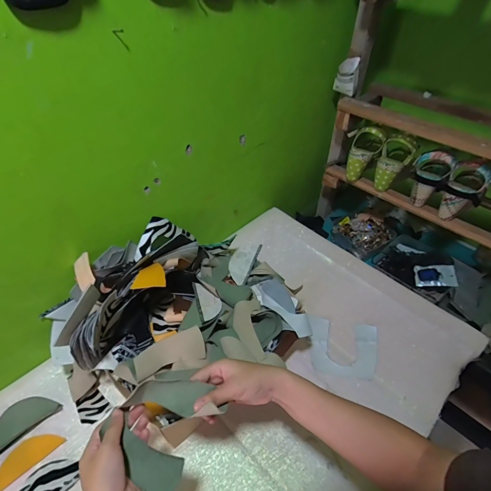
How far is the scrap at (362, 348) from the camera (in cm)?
64.1
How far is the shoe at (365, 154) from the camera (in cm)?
83.6
